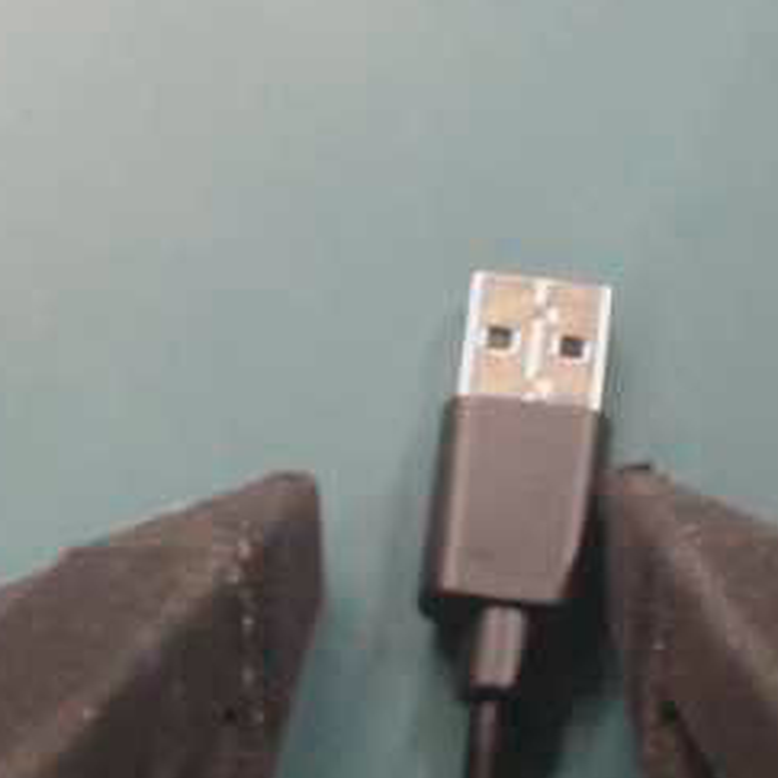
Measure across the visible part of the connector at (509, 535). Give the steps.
Physical size ≈ 3.3 cm
Edge pixels: (486, 695), (546, 281)
Size in the image = √((546 − 486)² + (695 − 281)²) = 418 px
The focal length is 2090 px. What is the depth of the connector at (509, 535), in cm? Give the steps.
Depth = focal length × physical size / size in the image = 2090 × 3.3 / 418 = 16.5 cm
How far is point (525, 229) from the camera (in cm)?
15.6
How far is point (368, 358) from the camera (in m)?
0.153
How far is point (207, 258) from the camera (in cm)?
15.5
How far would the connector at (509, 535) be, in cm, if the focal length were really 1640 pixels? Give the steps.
Depth = focal length × physical size / size in the image = 1640 × 3.3 / 418 = 12.9 cm
